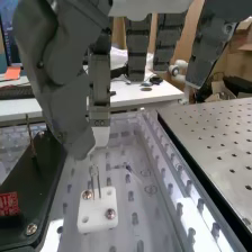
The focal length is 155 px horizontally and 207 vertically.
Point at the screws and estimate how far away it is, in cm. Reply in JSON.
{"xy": [110, 214], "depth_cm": 15.1}
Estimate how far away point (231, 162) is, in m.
0.22
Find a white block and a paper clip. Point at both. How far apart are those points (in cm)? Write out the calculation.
White block: at (97, 218), depth ≈ 14.9 cm
Paper clip: at (99, 187), depth ≈ 17.6 cm
Offset across the image ≈ 1.5 cm
Depth offset = 17.6 - 14.9 = 2.7 cm
Total distance = sqrt(offset across the image^2 + depth offset^2) = sqrt(1.5^2 + 2.7^2) = 3.1 cm
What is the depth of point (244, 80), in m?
2.00
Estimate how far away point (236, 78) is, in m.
2.11
